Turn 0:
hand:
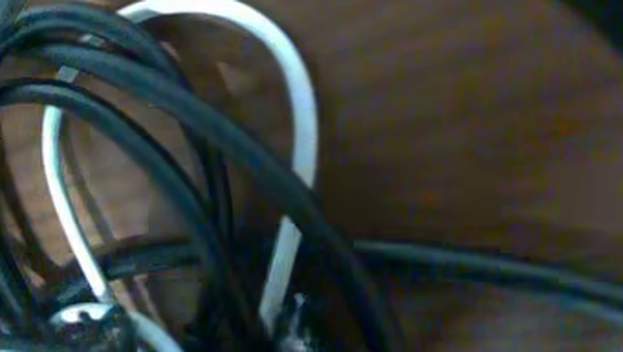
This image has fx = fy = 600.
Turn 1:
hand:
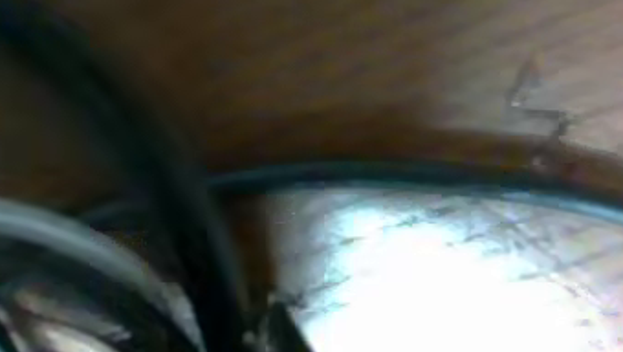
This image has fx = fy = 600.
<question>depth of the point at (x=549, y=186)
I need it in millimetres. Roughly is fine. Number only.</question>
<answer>92</answer>
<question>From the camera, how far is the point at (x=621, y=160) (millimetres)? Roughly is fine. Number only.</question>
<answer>91</answer>
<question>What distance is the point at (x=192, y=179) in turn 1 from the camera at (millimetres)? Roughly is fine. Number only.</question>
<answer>87</answer>
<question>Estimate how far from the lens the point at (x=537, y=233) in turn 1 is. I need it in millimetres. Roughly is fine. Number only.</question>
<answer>95</answer>
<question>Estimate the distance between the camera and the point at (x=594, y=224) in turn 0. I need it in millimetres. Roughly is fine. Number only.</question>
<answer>79</answer>
